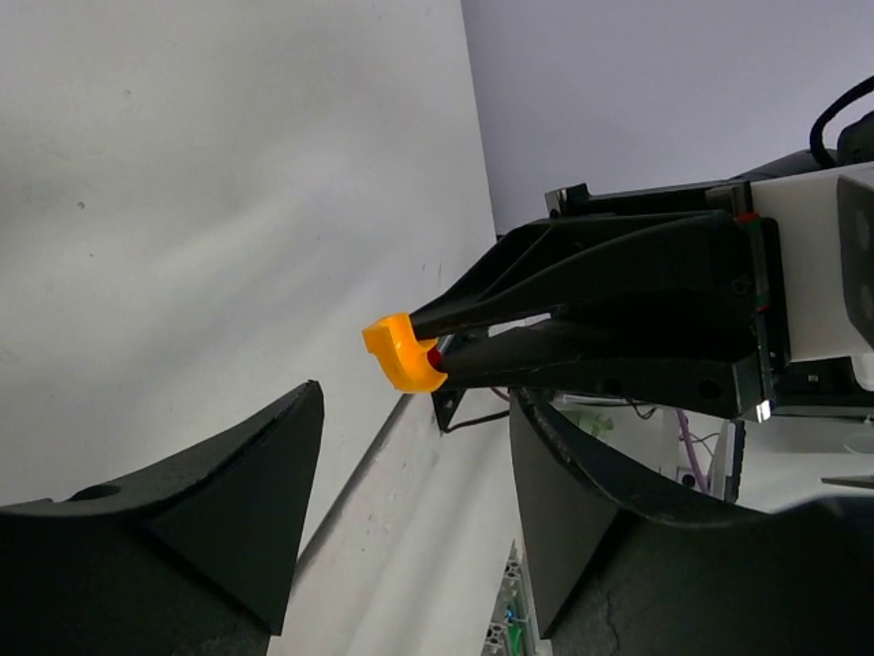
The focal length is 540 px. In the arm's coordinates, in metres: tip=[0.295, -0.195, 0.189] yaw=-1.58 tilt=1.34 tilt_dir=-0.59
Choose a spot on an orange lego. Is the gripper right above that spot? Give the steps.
Orange lego: pixel (399, 350)
Spot straight below the gripper: (26, 380)
Offset right in the picture ≈ 0.021 m
Offset up in the picture ≈ 0.013 m
Picture right, in the arm's axes = (cos(yaw), sin(yaw)) = (cos(-1.58), sin(-1.58)) = (-0.009, -1.000)
Picture up, in the arm's axes = (-sin(yaw), cos(yaw)) = (1.000, -0.009)
Move = offset right · picture right + offset up · picture up = 0.021 · (-0.009, -1.000) + 0.013 · (1.000, -0.009) = (0.013, -0.021) m
Goal = tip + move = (0.295, -0.195) + (0.013, -0.021) = (0.308, -0.216) m
Distance to move = √(0.013² + (-0.021)²) = 0.025 m
Lined up (within 0.02 m)? 0.025 ≥ 0.02, so no
